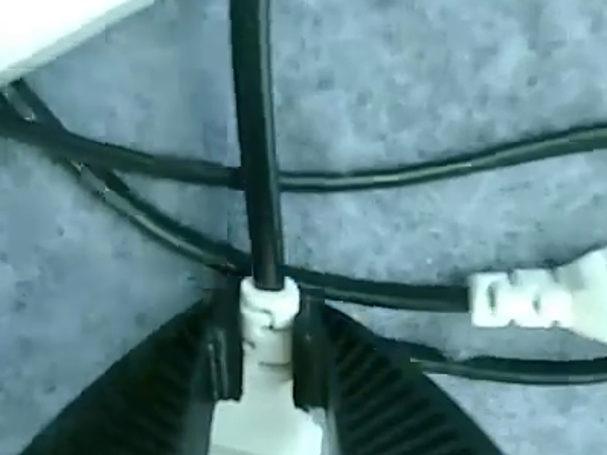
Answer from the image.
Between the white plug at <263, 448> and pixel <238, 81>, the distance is 0.073 meters.
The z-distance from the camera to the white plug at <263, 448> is 0.133 meters.
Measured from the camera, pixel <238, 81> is 0.093 meters away.
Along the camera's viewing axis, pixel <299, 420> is 0.129 meters out.
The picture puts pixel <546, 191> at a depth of 0.118 meters.
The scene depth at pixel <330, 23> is 0.105 meters.
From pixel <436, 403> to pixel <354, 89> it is 0.050 meters.
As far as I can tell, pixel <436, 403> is 0.098 meters from the camera.
